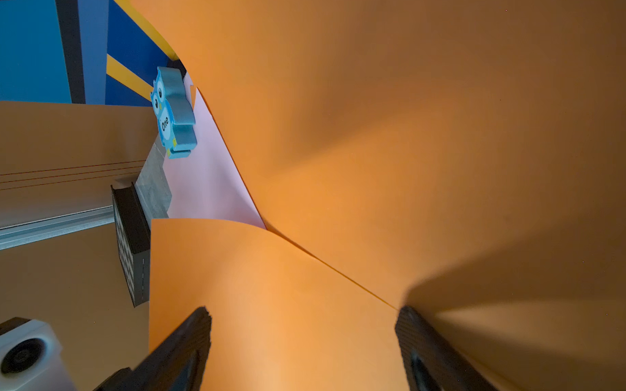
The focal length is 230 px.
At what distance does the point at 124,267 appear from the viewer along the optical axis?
59.0cm

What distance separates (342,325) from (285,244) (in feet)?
0.18

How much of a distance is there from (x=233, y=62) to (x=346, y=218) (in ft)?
0.40

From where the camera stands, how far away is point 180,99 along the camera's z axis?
7.94 inches

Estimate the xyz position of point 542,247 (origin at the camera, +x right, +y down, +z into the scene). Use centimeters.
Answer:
(6.7, 1.4, 7.0)

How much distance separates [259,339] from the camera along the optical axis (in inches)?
7.13

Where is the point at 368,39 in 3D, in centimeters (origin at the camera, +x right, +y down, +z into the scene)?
(2.2, -5.7, 8.9)

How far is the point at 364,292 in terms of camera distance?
11.8 cm

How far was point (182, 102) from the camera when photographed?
0.663 feet

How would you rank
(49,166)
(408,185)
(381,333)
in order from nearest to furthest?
1. (408,185)
2. (381,333)
3. (49,166)

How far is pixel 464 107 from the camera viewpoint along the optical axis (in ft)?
0.24

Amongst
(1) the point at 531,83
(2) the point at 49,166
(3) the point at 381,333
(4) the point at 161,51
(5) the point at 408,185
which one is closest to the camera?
(1) the point at 531,83

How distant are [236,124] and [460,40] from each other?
5.36 inches

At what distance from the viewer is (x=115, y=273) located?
68.0cm

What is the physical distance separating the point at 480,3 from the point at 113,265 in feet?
3.07

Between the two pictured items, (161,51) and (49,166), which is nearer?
(161,51)

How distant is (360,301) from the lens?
120 mm

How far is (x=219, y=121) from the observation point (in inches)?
7.08

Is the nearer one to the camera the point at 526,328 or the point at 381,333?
the point at 526,328

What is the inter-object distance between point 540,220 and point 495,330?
3.9 centimetres

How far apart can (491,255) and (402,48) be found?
0.07 m

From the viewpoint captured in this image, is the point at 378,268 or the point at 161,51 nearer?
the point at 378,268

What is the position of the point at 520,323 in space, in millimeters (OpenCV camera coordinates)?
(66, 38, 77)
